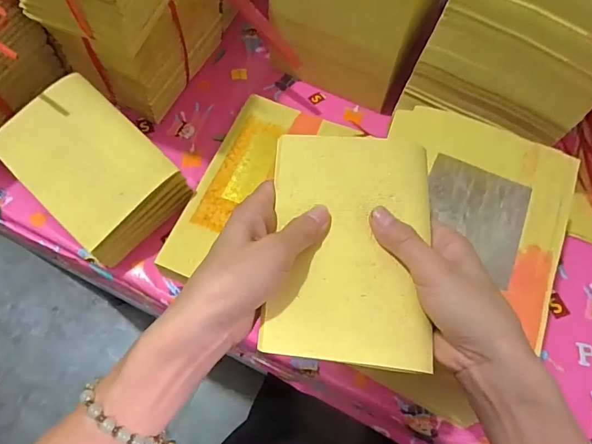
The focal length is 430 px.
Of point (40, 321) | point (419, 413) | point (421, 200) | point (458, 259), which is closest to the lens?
point (458, 259)

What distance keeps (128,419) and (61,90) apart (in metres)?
0.340

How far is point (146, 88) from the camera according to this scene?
465 mm

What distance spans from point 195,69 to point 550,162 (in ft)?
1.365

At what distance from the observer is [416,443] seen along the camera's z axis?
0.435 m

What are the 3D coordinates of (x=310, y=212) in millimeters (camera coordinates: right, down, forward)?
(9, -6, 299)

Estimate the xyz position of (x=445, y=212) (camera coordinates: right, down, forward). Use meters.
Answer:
(0.129, -0.008, 0.379)

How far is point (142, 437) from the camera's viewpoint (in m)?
0.250

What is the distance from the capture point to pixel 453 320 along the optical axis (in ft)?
0.873

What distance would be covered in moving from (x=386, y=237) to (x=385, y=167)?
0.060 metres

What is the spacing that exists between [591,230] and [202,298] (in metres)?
0.456

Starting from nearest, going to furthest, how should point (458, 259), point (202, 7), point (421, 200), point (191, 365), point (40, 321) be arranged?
point (191, 365) → point (458, 259) → point (421, 200) → point (202, 7) → point (40, 321)

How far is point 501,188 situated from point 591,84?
0.117m

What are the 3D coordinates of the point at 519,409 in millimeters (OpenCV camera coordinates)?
(129, 109, 258)

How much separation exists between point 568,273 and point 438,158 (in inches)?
8.16

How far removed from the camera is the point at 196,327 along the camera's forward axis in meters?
0.238

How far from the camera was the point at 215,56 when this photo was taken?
0.573 metres

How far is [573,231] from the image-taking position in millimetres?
495

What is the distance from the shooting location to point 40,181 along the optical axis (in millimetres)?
405

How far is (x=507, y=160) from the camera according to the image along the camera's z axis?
411 mm

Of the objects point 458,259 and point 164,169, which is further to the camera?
point 164,169

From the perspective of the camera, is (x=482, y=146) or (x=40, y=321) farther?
(x=40, y=321)

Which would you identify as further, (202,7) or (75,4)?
(202,7)
